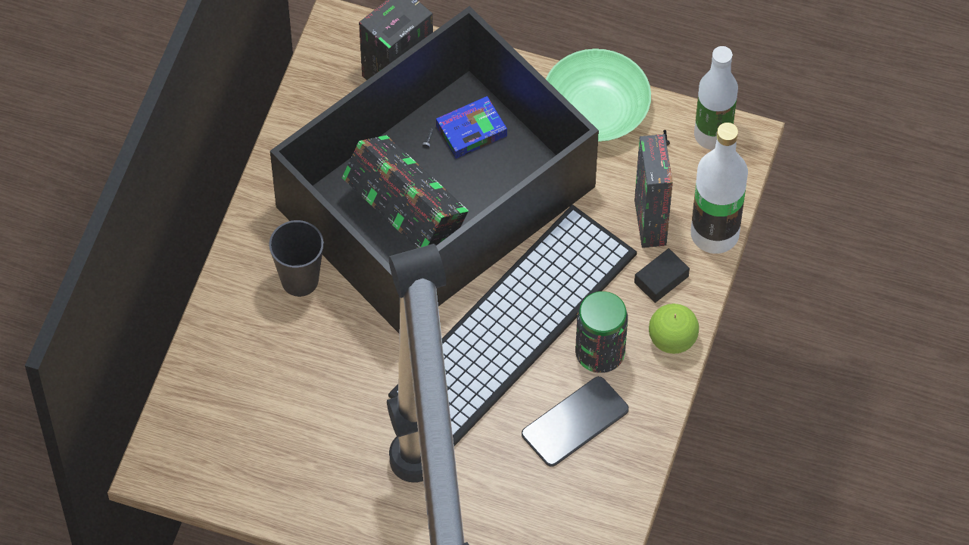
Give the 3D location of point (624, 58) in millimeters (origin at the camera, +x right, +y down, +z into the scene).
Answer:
(222, -339, 5233)

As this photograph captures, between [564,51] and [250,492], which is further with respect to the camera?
[564,51]

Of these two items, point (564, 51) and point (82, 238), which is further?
point (564, 51)

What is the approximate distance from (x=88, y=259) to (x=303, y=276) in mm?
433

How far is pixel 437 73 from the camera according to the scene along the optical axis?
17.051ft

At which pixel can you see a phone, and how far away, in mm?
(574, 421), 4962 mm

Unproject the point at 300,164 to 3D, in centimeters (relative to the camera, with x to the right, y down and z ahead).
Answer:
(-28.4, -16.6, 508.3)

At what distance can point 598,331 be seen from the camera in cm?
489.6

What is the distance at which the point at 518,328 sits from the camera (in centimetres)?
502.8

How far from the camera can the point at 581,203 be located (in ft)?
16.908

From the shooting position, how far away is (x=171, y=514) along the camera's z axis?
16.103ft

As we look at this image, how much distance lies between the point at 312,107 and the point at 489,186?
1.041 ft

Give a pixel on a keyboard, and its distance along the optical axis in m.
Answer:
(526,313), 5.040 m

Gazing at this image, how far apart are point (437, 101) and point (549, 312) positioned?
0.425 m

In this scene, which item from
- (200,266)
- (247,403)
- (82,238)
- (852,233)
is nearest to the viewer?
(82,238)

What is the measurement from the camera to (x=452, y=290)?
5059mm

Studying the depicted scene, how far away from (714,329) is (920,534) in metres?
0.866

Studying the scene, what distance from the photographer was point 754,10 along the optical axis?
6.243 metres

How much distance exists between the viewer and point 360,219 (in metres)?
5.137
